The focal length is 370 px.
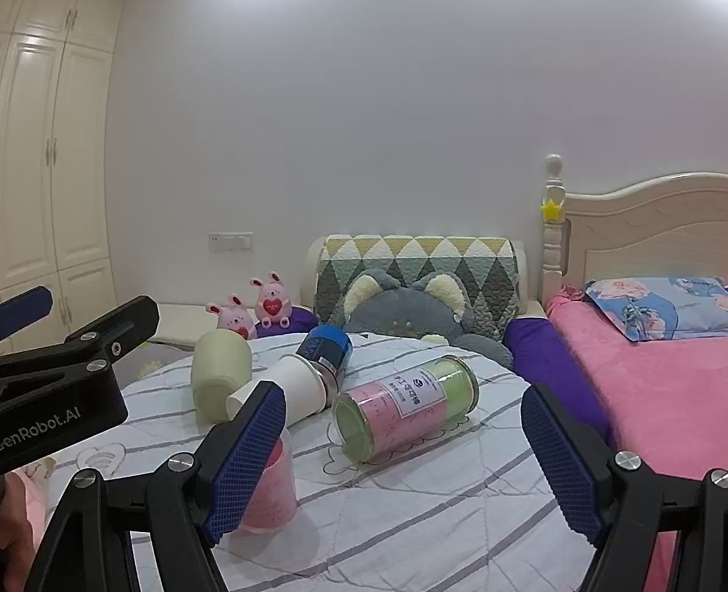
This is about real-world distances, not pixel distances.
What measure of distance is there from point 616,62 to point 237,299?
4.920 ft

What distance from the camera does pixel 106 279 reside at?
177.0 centimetres

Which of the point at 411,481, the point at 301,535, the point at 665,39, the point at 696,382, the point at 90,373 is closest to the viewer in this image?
the point at 90,373

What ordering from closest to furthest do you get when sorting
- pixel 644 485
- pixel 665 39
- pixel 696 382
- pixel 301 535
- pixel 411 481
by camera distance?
pixel 644 485, pixel 301 535, pixel 411 481, pixel 696 382, pixel 665 39

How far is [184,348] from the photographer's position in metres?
1.250

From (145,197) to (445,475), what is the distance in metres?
1.891

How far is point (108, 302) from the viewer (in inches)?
70.23

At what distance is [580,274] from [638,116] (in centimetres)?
65.9

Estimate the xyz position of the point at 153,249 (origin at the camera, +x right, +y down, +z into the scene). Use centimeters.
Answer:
(-108.2, -23.2, 167.1)

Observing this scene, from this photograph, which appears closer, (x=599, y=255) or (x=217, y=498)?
(x=217, y=498)

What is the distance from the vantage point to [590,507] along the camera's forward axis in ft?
0.215

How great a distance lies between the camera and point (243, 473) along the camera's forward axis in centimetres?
8.8

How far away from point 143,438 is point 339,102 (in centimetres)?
126.8

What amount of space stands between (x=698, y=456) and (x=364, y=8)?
5.395 feet

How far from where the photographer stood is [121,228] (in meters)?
1.707

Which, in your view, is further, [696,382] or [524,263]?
[524,263]

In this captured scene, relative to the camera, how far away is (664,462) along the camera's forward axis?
1.280 ft

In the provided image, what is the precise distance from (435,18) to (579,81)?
57.2 cm

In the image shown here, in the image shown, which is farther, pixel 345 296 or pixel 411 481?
pixel 345 296

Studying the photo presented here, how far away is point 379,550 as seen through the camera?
0.209 metres

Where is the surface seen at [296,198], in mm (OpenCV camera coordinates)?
(-267, -376, 1398)

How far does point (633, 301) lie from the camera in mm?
891

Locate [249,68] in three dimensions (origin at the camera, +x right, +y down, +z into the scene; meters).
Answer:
(-0.503, -0.940, 1.285)
